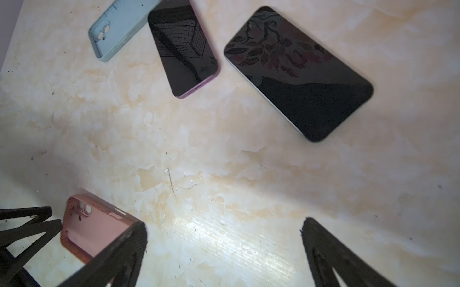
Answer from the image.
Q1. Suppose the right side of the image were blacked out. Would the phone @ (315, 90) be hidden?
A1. yes

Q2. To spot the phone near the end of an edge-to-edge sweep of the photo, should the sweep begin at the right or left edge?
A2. left

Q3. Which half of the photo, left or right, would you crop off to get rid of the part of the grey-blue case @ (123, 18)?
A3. left

